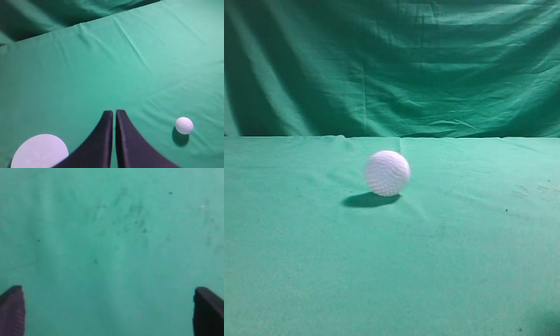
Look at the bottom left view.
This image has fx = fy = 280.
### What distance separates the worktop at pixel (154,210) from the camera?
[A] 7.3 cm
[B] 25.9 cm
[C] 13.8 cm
[B]

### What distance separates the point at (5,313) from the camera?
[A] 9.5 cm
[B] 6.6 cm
[A]

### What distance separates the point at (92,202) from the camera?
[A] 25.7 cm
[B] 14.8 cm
[A]

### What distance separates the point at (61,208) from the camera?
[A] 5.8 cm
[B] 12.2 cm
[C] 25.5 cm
[C]

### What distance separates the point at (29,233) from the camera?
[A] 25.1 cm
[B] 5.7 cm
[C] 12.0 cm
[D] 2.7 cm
[A]

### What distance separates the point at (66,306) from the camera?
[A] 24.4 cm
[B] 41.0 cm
[A]

